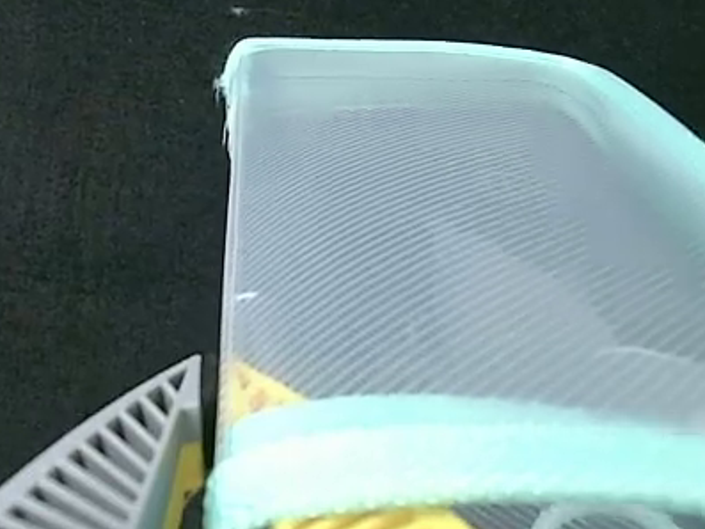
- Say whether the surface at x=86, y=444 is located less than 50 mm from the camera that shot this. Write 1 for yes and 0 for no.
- 0
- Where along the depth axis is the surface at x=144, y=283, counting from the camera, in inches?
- Looks like 9.5 in.
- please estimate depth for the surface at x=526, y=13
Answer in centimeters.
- I'd say 28.1 cm.
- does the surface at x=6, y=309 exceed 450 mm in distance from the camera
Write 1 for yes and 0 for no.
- 0
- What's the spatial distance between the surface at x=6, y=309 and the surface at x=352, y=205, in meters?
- Around 0.109 m.
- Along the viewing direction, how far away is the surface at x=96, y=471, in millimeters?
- 99 mm or so.
